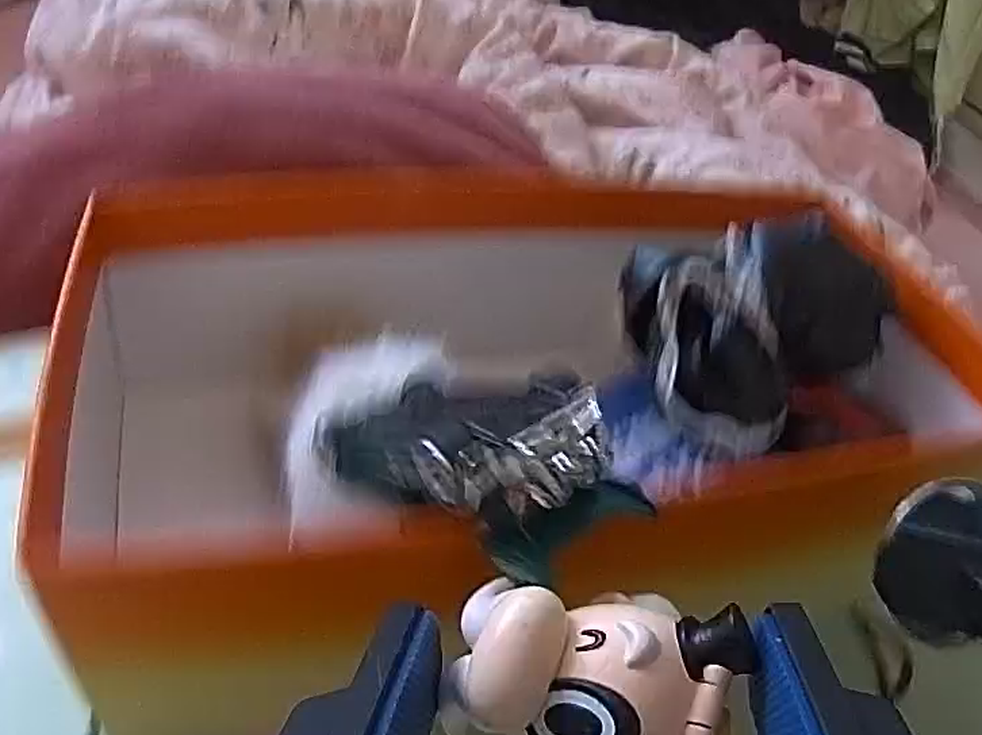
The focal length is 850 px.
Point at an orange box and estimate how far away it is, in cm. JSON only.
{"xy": [190, 616], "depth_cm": 12.9}
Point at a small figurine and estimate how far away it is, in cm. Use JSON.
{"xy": [610, 695], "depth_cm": 11.1}
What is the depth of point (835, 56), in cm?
96.1
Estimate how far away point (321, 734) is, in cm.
8.9
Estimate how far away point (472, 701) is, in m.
0.109
